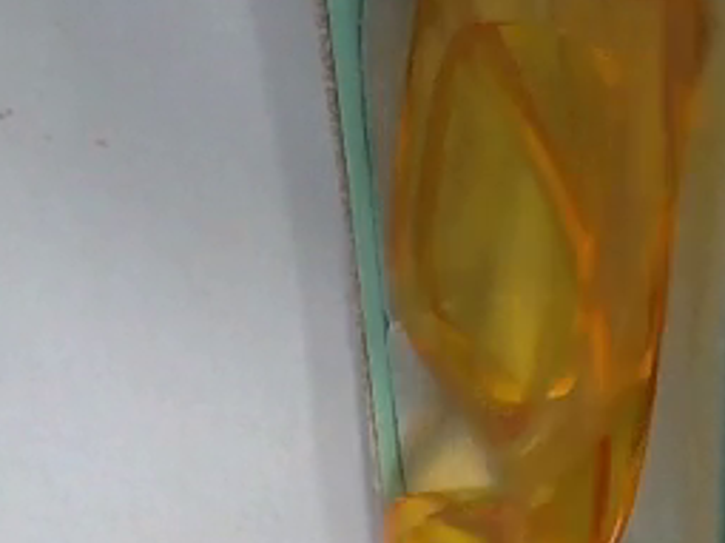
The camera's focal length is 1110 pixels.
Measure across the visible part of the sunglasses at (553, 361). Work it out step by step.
True span ~ 3.8 cm
Opposite edges: (411, 343), (659, 376)
Span in the image = sqrt((659 - 411)**2 + (376 - 343)**2) = 250 px
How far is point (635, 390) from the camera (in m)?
0.167
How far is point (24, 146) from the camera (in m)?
0.179
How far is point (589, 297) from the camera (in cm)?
15.7
